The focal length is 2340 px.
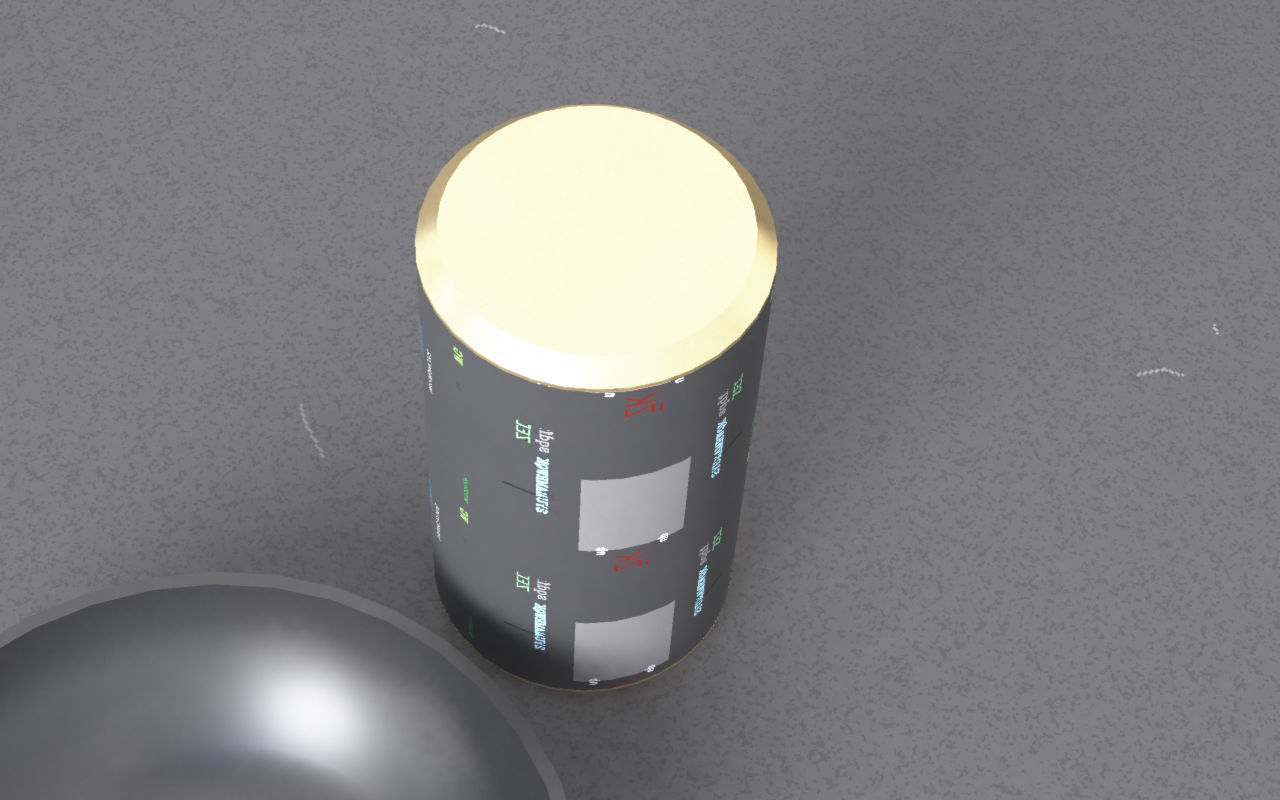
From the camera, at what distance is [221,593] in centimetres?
47.7

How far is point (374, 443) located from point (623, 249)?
0.454 feet

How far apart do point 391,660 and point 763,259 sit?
0.394 ft

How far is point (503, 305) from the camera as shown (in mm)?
412

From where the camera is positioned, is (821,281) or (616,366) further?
(821,281)

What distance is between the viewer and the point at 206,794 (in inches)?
19.06

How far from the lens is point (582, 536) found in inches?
17.65

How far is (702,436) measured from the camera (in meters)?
0.433

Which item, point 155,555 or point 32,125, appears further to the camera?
point 32,125

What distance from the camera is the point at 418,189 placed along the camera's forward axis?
1.913 feet

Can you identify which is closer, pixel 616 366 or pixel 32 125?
pixel 616 366

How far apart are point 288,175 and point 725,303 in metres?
0.202

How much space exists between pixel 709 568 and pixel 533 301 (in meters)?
0.093

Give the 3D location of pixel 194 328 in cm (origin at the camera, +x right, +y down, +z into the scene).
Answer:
(-10.6, -1.7, 55.6)

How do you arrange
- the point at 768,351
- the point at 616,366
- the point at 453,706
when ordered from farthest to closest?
1. the point at 768,351
2. the point at 453,706
3. the point at 616,366

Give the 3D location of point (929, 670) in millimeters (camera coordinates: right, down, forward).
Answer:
(63, 59, 512)

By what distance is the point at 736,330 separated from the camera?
41.5 centimetres

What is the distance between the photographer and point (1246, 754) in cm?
50.4

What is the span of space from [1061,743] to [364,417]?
175mm

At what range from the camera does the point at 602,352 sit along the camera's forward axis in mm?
407

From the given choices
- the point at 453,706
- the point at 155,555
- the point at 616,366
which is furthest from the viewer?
the point at 155,555

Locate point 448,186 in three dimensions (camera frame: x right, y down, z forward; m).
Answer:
(-0.035, -0.039, 0.427)

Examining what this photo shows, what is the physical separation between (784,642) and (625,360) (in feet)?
0.421
